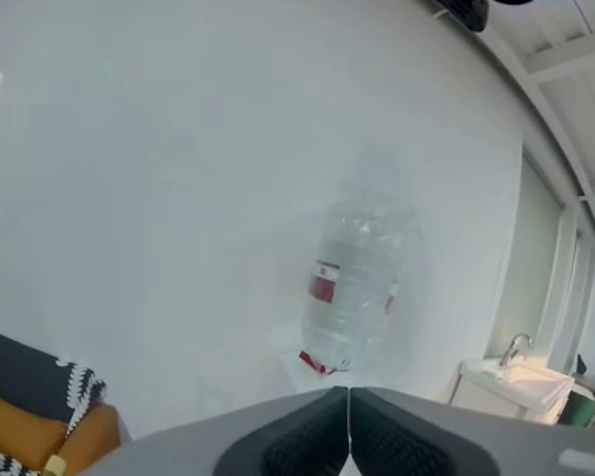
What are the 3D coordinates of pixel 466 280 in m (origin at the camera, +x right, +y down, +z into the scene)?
(0.852, 0.200, 0.982)

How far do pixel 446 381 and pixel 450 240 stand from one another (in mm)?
779

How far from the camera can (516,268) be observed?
1.359 meters

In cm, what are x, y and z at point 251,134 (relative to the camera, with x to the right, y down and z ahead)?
(-15.3, -33.3, 75.5)

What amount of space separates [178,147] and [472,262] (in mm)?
1356

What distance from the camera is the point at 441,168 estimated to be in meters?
0.948

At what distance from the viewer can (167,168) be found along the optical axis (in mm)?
692

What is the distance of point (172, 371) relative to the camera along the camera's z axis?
668 mm

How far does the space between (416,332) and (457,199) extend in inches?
26.39

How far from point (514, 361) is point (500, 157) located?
1.479m

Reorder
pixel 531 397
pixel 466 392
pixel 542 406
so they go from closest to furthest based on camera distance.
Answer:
pixel 542 406 < pixel 531 397 < pixel 466 392

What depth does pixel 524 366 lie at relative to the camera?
1.115 metres

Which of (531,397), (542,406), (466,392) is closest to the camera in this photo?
(542,406)

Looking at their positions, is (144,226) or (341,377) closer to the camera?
(341,377)

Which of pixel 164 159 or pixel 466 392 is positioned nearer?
pixel 164 159

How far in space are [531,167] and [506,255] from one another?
1.209 m

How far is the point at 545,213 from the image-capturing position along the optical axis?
1.581m

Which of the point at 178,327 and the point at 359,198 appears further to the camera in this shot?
the point at 359,198

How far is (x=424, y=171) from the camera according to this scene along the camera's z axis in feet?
3.018

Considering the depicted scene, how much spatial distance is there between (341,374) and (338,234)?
40.4 cm

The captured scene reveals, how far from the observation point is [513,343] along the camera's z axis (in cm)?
106.2

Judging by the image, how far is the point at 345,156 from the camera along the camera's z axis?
0.829 m

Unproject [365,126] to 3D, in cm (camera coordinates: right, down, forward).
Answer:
(24.4, -43.6, 85.3)
